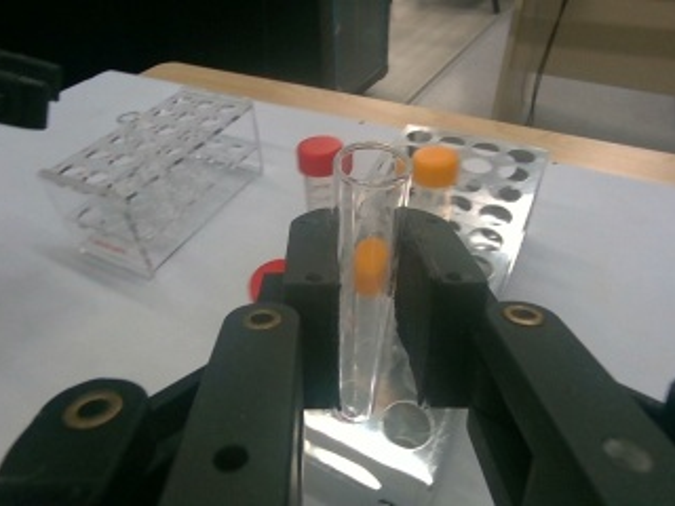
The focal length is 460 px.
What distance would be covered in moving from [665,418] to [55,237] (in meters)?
0.42

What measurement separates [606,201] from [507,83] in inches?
51.67

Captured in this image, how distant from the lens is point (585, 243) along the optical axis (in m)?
0.35

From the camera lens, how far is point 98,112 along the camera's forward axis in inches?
21.62

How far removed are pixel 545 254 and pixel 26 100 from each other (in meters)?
0.34

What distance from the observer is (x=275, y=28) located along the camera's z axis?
1453 mm

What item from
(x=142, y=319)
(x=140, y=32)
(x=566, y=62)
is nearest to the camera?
(x=142, y=319)

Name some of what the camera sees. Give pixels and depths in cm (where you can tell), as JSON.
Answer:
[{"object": "clear glass tube", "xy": [370, 279]}, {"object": "metal rack", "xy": [509, 199], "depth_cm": 27.1}]

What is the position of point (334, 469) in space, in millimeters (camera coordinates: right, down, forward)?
(-1, 86, 181)

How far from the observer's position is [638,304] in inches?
12.04

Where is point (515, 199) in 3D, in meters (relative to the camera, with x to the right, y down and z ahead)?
(0.105, -0.032, 0.270)

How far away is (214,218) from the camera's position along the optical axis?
38.8 cm

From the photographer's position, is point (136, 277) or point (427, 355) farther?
point (136, 277)

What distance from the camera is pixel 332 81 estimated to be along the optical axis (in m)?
1.67

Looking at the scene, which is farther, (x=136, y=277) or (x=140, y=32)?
(x=140, y=32)

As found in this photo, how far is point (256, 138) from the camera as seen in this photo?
407mm

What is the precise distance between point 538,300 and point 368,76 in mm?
1877

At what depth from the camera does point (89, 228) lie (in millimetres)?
336
